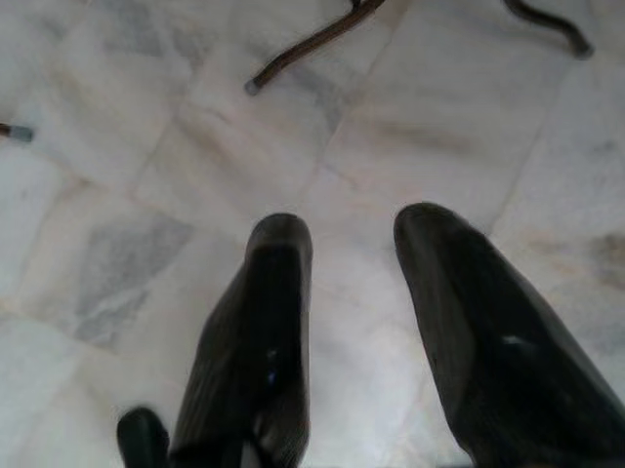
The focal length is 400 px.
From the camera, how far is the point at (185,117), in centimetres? Roughly 72.7 cm
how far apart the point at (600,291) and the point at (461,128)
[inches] Roughly 14.3 in
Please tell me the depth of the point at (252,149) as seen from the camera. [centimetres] Roughly 69.8 cm
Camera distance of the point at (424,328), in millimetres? Roughly 87 mm
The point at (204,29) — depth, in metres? Roughly 0.780 m
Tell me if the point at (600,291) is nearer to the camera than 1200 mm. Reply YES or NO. YES
